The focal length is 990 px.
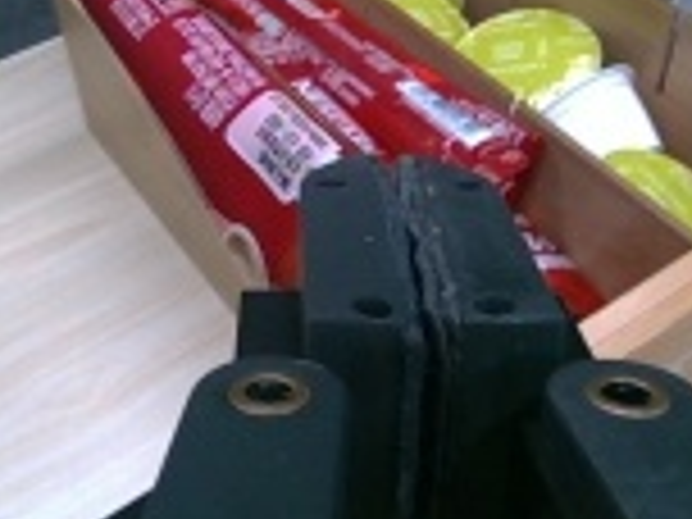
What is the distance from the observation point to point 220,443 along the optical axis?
6.8 centimetres

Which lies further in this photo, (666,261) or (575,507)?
(666,261)

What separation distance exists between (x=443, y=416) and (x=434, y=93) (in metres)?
0.217

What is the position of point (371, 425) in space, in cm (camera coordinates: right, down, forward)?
(0.2, 1.4, 8.5)

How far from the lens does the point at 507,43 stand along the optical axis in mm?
343

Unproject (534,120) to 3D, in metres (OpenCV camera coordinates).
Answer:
(0.052, -0.039, 0.274)

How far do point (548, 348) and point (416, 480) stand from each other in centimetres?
1.6

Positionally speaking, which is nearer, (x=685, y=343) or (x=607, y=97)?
(x=685, y=343)

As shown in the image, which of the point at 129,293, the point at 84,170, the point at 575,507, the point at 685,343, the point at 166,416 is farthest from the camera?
the point at 84,170

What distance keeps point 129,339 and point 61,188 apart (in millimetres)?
79

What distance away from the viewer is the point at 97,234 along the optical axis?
0.352 m

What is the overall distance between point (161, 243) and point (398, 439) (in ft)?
0.897

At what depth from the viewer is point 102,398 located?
307mm

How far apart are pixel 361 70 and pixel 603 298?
9.7cm

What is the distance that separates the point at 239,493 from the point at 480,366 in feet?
0.086

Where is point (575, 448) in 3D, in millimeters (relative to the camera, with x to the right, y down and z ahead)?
(16, 13, 70)

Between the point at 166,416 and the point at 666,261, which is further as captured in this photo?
the point at 166,416

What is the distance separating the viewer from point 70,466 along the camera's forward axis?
11.49 inches

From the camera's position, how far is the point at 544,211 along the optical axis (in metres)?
0.287

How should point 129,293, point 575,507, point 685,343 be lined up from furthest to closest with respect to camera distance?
point 129,293, point 685,343, point 575,507

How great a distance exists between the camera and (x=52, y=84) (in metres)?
0.412

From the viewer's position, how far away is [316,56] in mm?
310

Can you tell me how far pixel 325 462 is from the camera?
67 mm
